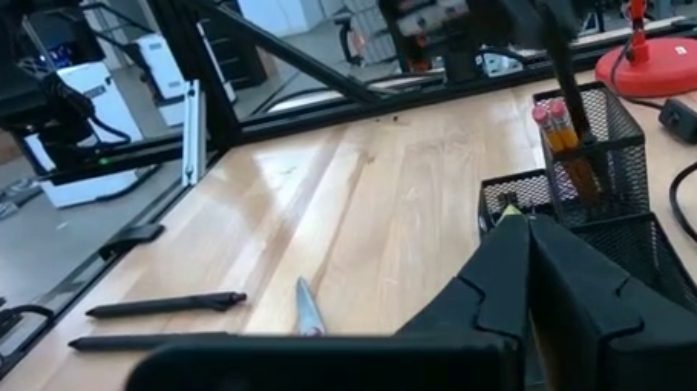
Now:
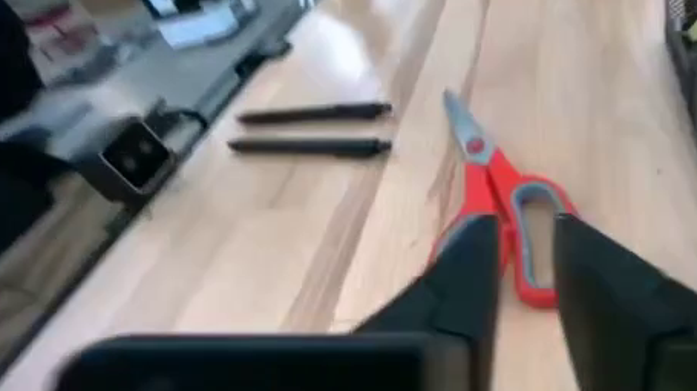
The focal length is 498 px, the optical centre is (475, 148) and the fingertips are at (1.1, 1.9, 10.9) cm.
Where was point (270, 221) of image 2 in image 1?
out of view
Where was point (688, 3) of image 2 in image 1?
[501, 198]
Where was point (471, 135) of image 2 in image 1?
[311, 324]
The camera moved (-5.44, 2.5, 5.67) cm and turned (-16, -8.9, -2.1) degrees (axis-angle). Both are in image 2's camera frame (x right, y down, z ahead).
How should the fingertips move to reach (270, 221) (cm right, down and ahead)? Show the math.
In image 1: out of view, so can't triangulate
Depth ≈ 30.1 cm
Right of the camera = (x − centre x) × depth ÷ focal length = (270 − 475) × 30.1 ÷ 498 = -12.4 cm
Down from the camera = (y − centre y) × depth ÷ focal length = (221 − 148) × 30.1 ÷ 498 = 4.4 cm
Offset = (right, down, depth) − fingertips = (-12.4, 4.4, 30.1) − (1.1, 1.9, 10.9) = (-13.5, 2.5, 19.2) cm
Is that point where the fingertips would close? no
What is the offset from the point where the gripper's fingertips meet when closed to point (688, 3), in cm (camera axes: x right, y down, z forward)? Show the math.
In image 1: (501, 198)
Lens distortion: small
With the camera's turn undone = (501, 198) rotated by (16, 8.9, 2.1) degrees = (582, 60)
Shift in x = 582 − 688 = -106 px
Pixels from centre = 582 − 475 = 107 px
Depth = (focal length × move right − pixels from centre × move ahead) ÷ shift = (498 × (-5.44) − 107 × 5.67) ÷ (-106) = (-2709.12 − 606.69) ÷ (-106) = -3315.81 ÷ (-106) = 31.3 cm
Right of the camera = (x − centre x) × depth ÷ focal length = (688 − 475) × 31.3 ÷ 498 = 13.4 cm
Down from the camera = (y − centre y) × depth ÷ focal length = (3 − 148) × 31.3 ÷ 498 = -9.1 cm
Offset = (right, down, depth) − fingertips = (13.4, -9.1, 31.3) − (1.1, 1.9, 10.9) = (12.3, -11.0, 20.4) cm
Is that point where the fingertips would close? no
